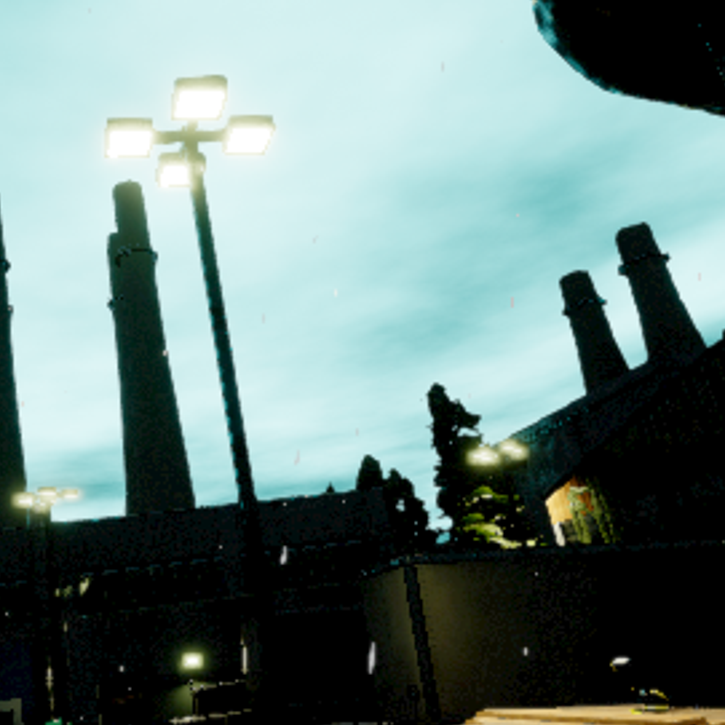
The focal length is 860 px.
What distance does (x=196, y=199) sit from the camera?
11.7 meters

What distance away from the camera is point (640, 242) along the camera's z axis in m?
67.0

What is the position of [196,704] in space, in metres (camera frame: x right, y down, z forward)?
(-6.26, 12.49, 31.31)

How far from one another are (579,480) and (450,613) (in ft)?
74.2

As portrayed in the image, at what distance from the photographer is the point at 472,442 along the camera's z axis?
42.4 meters

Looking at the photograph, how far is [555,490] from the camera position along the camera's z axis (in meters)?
39.2

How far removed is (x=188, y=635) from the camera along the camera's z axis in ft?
108

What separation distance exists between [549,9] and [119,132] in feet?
24.2

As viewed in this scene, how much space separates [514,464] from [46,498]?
145 feet

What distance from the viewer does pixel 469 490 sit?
4214 cm

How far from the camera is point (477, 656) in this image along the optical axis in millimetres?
16046

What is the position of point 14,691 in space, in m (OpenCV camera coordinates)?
(-15.77, 14.90, 36.97)

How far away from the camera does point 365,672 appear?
89.5 feet

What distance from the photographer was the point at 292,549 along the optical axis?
43778 mm

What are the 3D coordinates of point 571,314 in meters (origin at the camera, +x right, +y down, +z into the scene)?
(15.83, -4.02, 73.86)
